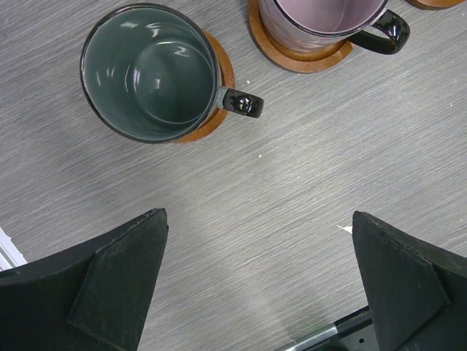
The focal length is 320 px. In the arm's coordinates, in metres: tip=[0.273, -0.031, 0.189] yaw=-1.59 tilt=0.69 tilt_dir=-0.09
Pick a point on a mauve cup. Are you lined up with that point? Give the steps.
Mauve cup: at (338, 17)
Spot straight below the gripper: (251, 163)
Gap right in the picture ≈ 0.078 m
Gap up in the picture ≈ 0.135 m
Picture right, in the arm's axes = (cos(yaw), sin(yaw)) = (cos(-1.59), sin(-1.59)) = (-0.019, -1.000)
Picture up, in the arm's axes = (-sin(yaw), cos(yaw)) = (1.000, -0.019)
Move = gap right × picture right + gap up × picture up = 0.078 × (-0.019, -1.000) + 0.135 × (1.000, -0.019) = (0.134, -0.081) m
Goal = tip + move = (0.273, -0.031) + (0.134, -0.081) = (0.407, -0.112) m
Distance to move = √(0.134² + (-0.081)²) = 0.157 m
Lined up (within 0.02 m)? 0.157 ≥ 0.02, so no
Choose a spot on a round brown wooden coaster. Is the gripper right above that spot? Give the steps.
Round brown wooden coaster: at (301, 62)
Spot straight below the gripper: (251, 163)
Gap right in the picture ≈ 0.048 m
Gap up in the picture ≈ 0.097 m
Picture right, in the arm's axes = (cos(yaw), sin(yaw)) = (cos(-1.59), sin(-1.59)) = (-0.019, -1.000)
Picture up, in the arm's axes = (-sin(yaw), cos(yaw)) = (1.000, -0.019)
Move = gap right × picture right + gap up × picture up = 0.048 × (-0.019, -1.000) + 0.097 × (1.000, -0.019) = (0.096, -0.050) m
Goal = tip + move = (0.273, -0.031) + (0.096, -0.050) = (0.369, -0.081) m
Distance to move = √(0.096² + (-0.050)²) = 0.108 m
Lined up (within 0.02 m)? 0.108 ≥ 0.02, so no
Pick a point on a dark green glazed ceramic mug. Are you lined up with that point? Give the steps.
Dark green glazed ceramic mug: at (155, 91)
Spot straight below the gripper: (251, 163)
Gap right in the picture ≈ -0.086 m
Gap up in the picture ≈ 0.069 m
Picture right, in the arm's axes = (cos(yaw), sin(yaw)) = (cos(-1.59), sin(-1.59)) = (-0.019, -1.000)
Picture up, in the arm's axes = (-sin(yaw), cos(yaw)) = (1.000, -0.019)
Move = gap right × picture right + gap up × picture up = -0.086 × (-0.019, -1.000) + 0.069 × (1.000, -0.019) = (0.071, 0.085) m
Goal = tip + move = (0.273, -0.031) + (0.071, 0.085) = (0.344, 0.054) m
Distance to move = √(0.071² + 0.085²) = 0.111 m
Lined up (within 0.02 m)? 0.111 ≥ 0.02, so no
